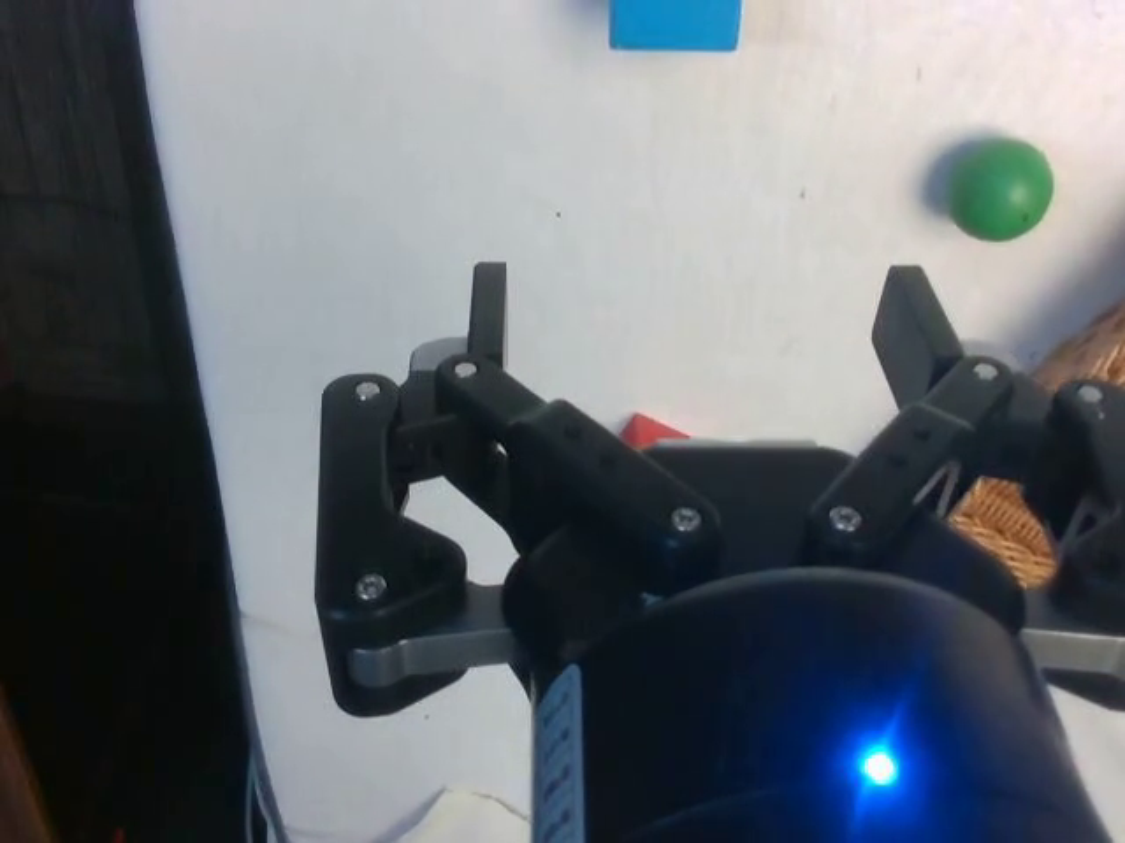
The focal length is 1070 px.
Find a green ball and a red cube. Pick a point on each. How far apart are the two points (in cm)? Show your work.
Green ball: at (1002, 187), depth ~ 45.1 cm
Red cube: at (654, 427), depth ~ 57.9 cm
Offset in the image plane ~ 16.7 cm
Depth offset = 57.9 - 45.1 = 12.8 cm
Straight-line distance = sqrt(offset in the image plane**2 + depth offset**2) = sqrt(16.7**2 + 12.8**2) = 21.0 cm
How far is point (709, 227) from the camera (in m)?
0.508
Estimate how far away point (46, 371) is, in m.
1.525
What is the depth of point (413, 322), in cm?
54.7
